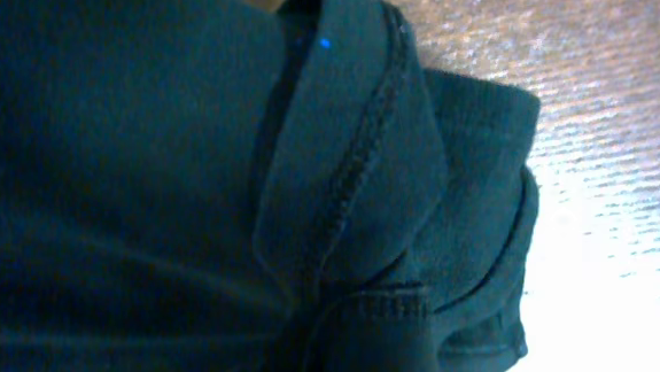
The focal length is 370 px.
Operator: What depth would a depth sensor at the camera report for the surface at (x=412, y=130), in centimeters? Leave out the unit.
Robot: 8.0
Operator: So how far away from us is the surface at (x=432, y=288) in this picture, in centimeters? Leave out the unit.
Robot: 8.4
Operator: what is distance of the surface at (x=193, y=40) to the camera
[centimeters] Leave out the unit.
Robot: 8.0
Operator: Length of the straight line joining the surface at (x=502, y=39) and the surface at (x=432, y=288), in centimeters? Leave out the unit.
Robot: 6.4
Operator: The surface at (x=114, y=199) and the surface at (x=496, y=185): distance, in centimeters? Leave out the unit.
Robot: 8.9
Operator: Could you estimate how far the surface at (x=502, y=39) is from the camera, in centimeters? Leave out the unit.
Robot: 9.4
